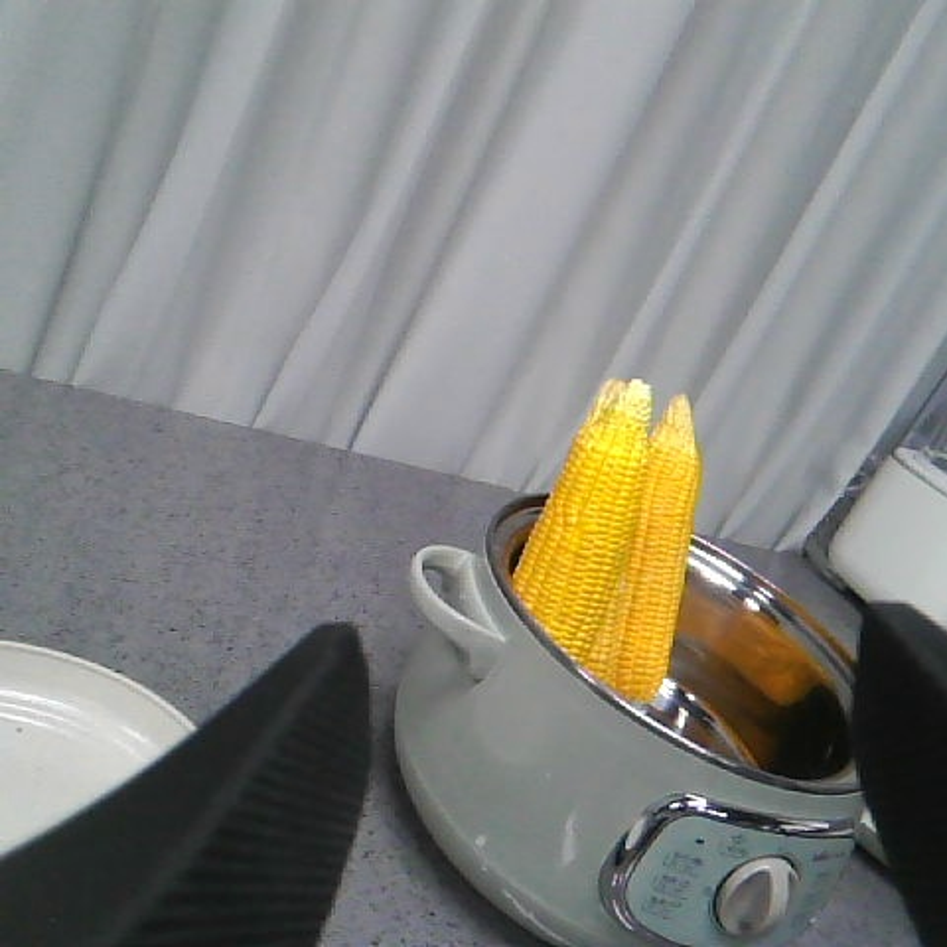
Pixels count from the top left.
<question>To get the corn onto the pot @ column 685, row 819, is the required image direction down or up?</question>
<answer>down</answer>
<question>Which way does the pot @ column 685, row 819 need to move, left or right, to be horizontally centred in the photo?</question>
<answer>left</answer>
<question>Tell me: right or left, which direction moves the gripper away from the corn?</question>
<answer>right</answer>
